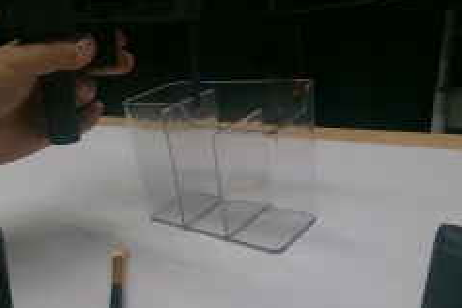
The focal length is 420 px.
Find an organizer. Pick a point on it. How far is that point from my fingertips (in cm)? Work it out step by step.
Where the fingertips would meet: pixel (209, 235), depth ≈ 11.2 cm
Organizer: pixel (220, 132), depth ≈ 26.7 cm
Forward = object depth - fingertip depth = 26.7 - 11.2 = 15.5 cm
Right of the fingertips ≈ 1.9 cm
Down from the fingertips ≈ -5.6 cm
Distance = √(forward² + right² + down²) = √(15.5² + 1.9² + (-5.6)²) = 16.6 cm
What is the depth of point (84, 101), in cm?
34.5
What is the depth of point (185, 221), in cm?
33.3
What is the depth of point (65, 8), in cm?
25.6
